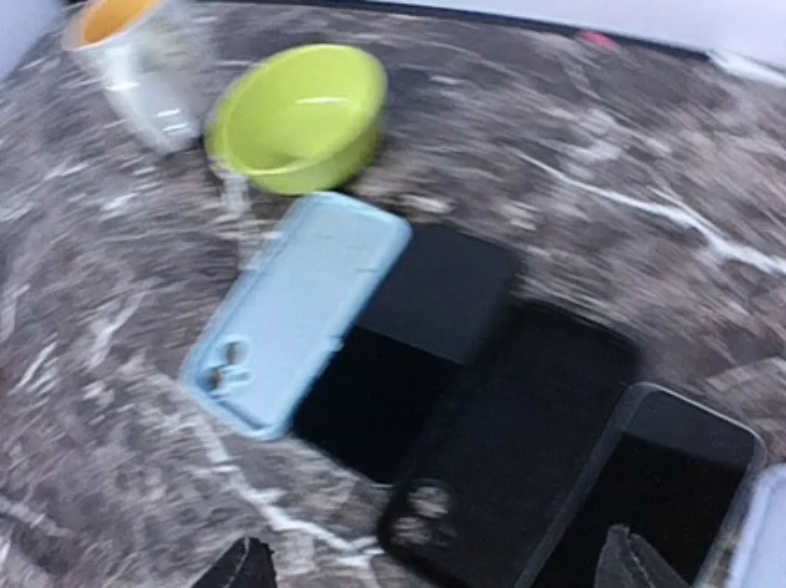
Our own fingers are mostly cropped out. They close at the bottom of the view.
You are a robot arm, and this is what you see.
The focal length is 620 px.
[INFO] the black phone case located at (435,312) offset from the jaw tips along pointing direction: 22 centimetres
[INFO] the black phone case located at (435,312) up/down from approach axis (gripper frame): down: 8 centimetres
